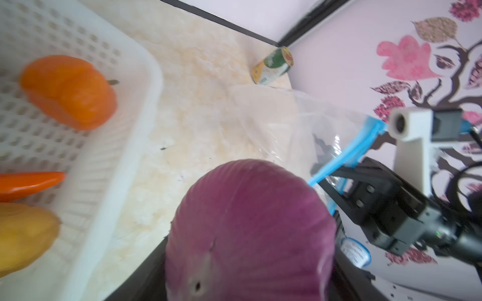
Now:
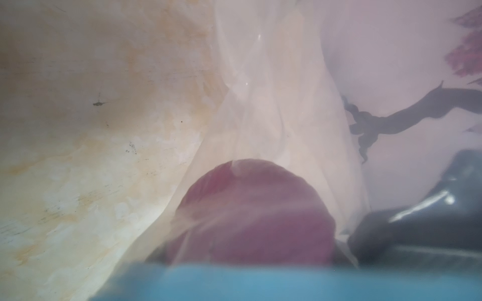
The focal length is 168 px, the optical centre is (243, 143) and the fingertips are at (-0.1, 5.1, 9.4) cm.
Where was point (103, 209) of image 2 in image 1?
[165, 221]
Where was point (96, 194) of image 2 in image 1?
[162, 211]
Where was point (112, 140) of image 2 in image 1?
[171, 173]
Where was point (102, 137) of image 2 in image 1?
[165, 171]
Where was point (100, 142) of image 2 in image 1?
[164, 174]
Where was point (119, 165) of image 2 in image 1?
[174, 190]
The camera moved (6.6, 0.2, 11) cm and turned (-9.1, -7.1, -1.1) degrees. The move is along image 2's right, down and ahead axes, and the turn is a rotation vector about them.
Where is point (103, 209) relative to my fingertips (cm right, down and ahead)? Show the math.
Same point in image 1: (165, 221)
Lens distortion: small
Corrected for the turn = (165, 221) rotated by (9.1, 7.1, 1.1) degrees = (191, 187)
Shift in x = 191 - 103 = 88 px
Pixels from centre = 191 - 243 = -52 px
Depth = (focal length * move right - pixels from centre * move ahead) / shift = (168 * 6.6 - (-52) * 11) / 88 = (1108.8 - (-572)) / 88 = 1680.8 / 88 = 19.1 cm
Right of the camera ≈ -16.0 cm
Down from the camera ≈ 7.0 cm
Offset = (right, down, depth) - fingertips = (-16.0, 7.0, 19.1) - (-0.1, 5.1, 9.4) = (-15.9, 1.9, 9.7) cm
Between the fingers? no
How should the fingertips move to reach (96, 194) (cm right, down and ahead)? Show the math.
Same point in image 1: (162, 211)
Lens distortion: small
Corrected for the turn = (162, 211) rotated by (9.1, 7.1, 1.1) degrees = (189, 178)
Shift in x = 189 - 96 = 93 px
Pixels from centre = 189 - 243 = -54 px
Depth = (focal length * move right - pixels from centre * move ahead) / shift = (168 * 6.6 - (-54) * 11) / 93 = (1108.8 - (-594)) / 93 = 1702.8 / 93 = 18.3 cm
Right of the camera ≈ -16.1 cm
Down from the camera ≈ 5.2 cm
Offset = (right, down, depth) - fingertips = (-16.1, 5.2, 18.3) - (-0.1, 5.1, 9.4) = (-16.0, 0.1, 8.9) cm
Between the fingers? no
